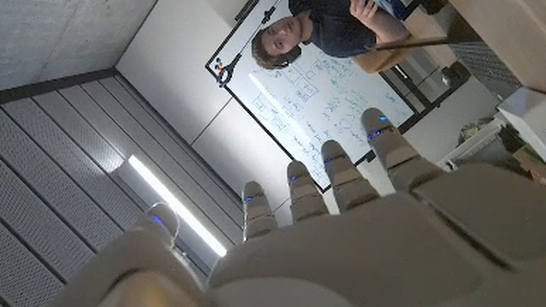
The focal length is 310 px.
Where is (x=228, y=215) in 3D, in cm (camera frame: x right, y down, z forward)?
(-35.7, 44.0, 243.5)

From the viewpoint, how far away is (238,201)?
2.666 meters

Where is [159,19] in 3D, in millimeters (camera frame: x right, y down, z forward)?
(-899, -970, 2341)

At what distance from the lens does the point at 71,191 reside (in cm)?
156.0

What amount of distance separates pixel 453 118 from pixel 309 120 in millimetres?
987

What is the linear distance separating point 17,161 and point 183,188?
3.342 ft

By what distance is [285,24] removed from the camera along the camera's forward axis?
1.456m

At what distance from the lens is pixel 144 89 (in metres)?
2.537

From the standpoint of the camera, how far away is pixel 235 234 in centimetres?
237.7

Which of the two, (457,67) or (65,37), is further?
(65,37)

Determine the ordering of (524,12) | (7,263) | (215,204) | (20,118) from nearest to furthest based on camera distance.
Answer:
1. (524,12)
2. (7,263)
3. (20,118)
4. (215,204)

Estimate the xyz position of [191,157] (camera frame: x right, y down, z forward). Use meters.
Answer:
(-0.684, 0.029, 2.549)

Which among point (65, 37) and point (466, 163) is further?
point (466, 163)

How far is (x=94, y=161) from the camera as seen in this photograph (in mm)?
1782

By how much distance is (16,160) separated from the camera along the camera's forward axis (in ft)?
4.680

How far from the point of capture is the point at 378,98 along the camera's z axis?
2.041 m

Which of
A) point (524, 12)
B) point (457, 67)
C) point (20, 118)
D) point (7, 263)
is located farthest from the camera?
point (20, 118)

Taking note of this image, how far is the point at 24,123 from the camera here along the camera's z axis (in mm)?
1583

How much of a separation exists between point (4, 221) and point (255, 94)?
1503mm

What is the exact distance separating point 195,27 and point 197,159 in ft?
3.188

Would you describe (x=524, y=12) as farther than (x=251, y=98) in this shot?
No

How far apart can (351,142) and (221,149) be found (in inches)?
41.60

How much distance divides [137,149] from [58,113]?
0.524 metres
